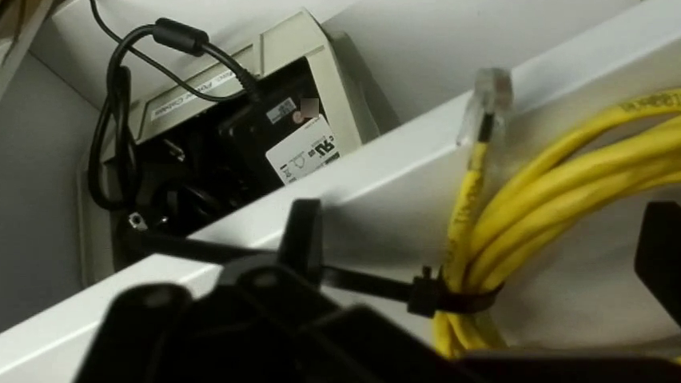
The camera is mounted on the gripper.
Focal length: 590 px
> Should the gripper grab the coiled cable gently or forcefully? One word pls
Gently
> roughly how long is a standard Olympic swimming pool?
An Olympic swimming pool is 50 metres long.
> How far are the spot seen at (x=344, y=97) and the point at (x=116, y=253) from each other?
Approx. 19.4 centimeters.
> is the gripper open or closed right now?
The gripper looks open, with dark fingers apart at the bottom and right edges.
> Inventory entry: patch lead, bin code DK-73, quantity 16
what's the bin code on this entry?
The bin code is DK-73.
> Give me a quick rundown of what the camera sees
A coil of yellow network cable held by a black tie sits on the right, beside a white ledge or divider. On the other side is a pale box holding black power adapters and cords. Dark gripper parts cover the bottom of the view.
